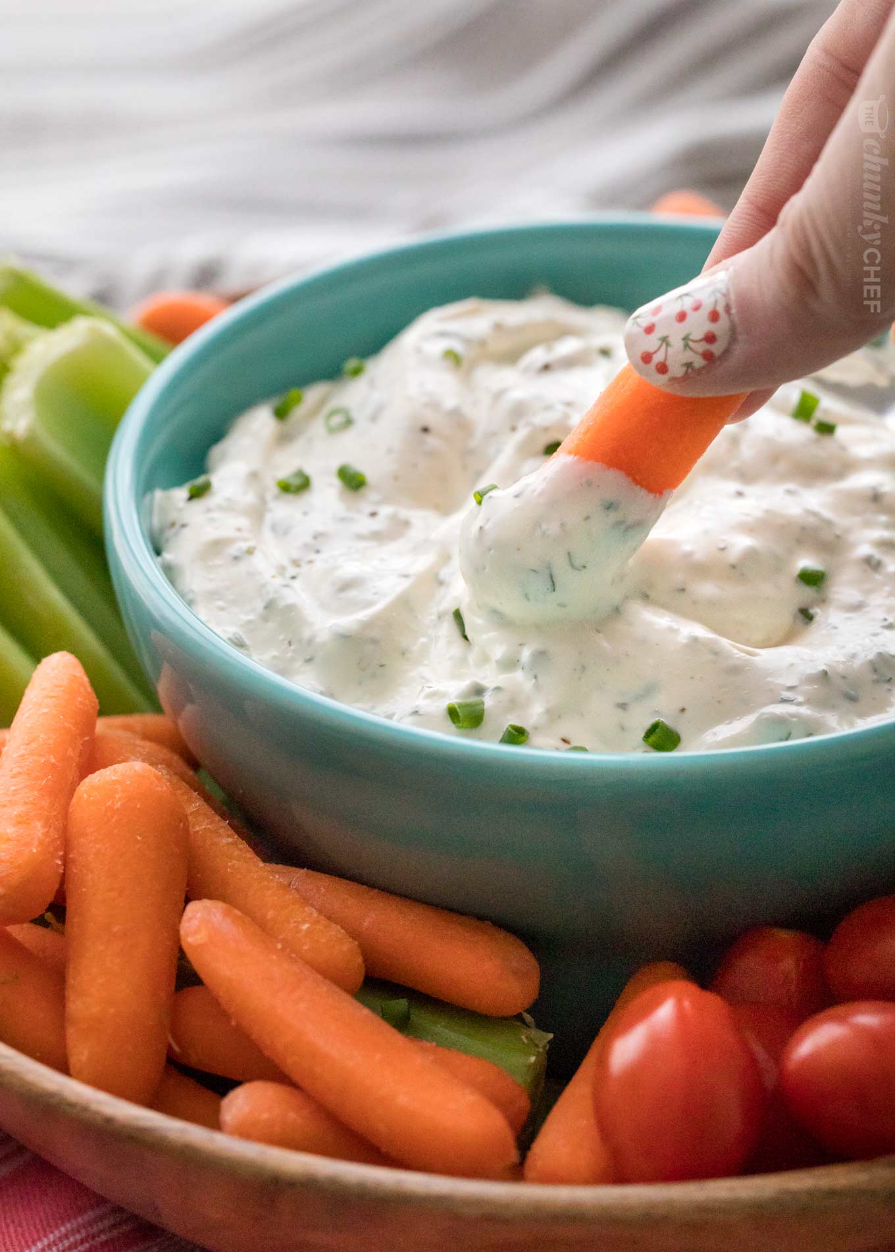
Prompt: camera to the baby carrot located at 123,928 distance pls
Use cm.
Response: I'd estimate 30.4 centimetres.

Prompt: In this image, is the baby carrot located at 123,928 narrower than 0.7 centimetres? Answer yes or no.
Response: No

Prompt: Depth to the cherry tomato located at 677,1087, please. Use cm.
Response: Roughly 27.5 centimetres.

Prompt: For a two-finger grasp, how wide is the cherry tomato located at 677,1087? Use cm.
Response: 2.4 centimetres

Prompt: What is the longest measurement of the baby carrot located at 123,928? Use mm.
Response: Looks like 52 millimetres.

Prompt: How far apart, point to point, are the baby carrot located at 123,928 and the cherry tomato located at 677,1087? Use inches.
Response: 3.5 inches

